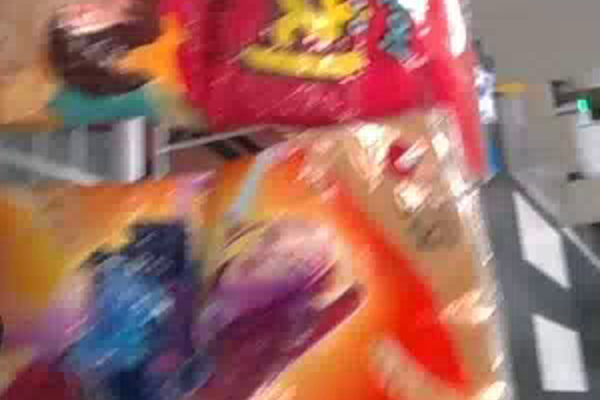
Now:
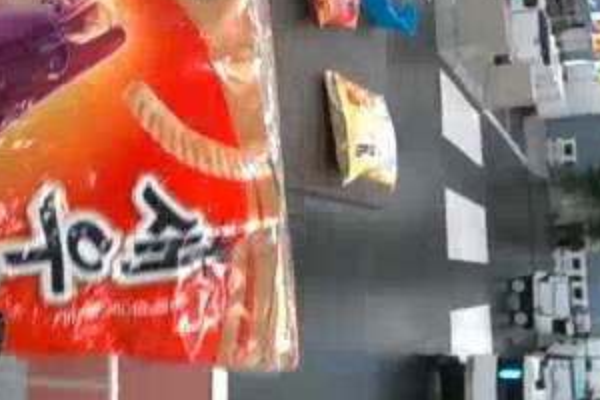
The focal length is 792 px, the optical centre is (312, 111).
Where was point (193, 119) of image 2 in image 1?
[428, 369]
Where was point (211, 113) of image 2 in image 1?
[444, 362]
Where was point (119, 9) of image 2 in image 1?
[355, 267]
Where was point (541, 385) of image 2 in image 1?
out of view
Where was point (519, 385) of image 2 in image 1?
out of view
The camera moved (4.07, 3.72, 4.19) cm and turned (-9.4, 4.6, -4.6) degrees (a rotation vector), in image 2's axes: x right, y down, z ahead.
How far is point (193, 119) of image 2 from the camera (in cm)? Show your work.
Match in image 1: (428, 369)
Lens distortion: small
Without the rotation = (428, 369) rotated by (9.4, -4.6, 4.6) degrees = (345, 236)
Parallax in x = 345 - 193 = 152 px
Pixels from centre = 345 - 312 = 33 px
Depth = (focal length * move right - pixels from centre * move ahead) / parallax = (792 * 4.07 - 33 * 4.19) / 152 = (3223.44 - 138.27) / 152 = 3085.17 / 152 = 20.3 cm
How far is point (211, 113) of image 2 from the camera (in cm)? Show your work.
Match in image 1: (444, 362)
Lens distortion: small
Without the rotation = (444, 362) rotated by (9.4, -4.6, 4.6) degrees = (361, 230)
Parallax in x = 361 - 211 = 150 px
Pixels from centre = 361 - 312 = 49 px
Depth = (focal length * move right - pixels from centre * move ahead) / parallax = (792 * 4.07 - 49 * 4.19) / 150 = (3223.44 - 205.31) / 150 = 3018.13 / 150 = 20.1 cm
